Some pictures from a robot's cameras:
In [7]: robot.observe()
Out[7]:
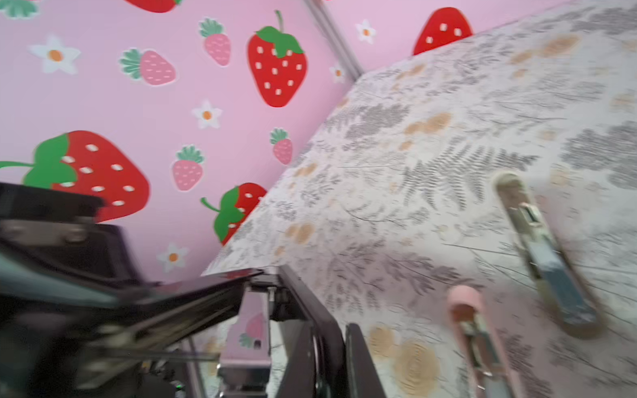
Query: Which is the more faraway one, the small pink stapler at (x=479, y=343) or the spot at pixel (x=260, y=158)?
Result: The spot at pixel (x=260, y=158).
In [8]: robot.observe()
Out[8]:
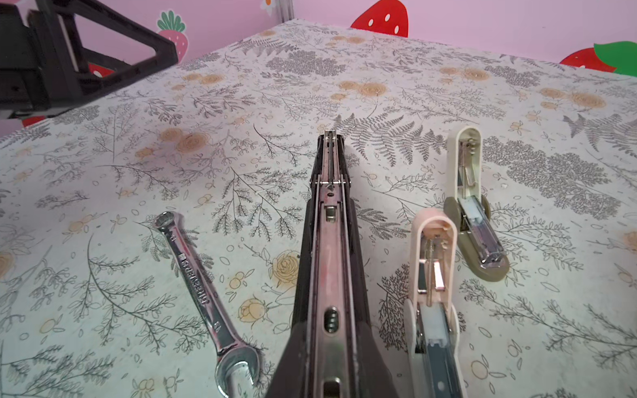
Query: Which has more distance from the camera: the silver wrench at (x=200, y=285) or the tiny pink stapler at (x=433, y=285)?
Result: The silver wrench.
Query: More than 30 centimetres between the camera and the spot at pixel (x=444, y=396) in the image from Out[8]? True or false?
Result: False.
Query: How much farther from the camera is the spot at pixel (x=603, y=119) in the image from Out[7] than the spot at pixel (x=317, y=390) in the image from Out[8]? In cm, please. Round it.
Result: 17 centimetres.
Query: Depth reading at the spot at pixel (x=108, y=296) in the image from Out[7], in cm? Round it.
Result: 10 centimetres.
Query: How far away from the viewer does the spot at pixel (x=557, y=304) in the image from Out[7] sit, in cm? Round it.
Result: 17 centimetres.
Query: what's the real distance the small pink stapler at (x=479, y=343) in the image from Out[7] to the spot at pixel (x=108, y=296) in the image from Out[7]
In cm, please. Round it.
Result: 19 centimetres.
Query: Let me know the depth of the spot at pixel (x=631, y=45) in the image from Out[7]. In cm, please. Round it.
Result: 27 centimetres.
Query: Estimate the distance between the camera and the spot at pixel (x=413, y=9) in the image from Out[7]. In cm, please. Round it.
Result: 58 centimetres.
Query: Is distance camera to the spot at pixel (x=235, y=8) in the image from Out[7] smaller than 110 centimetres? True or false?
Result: True.
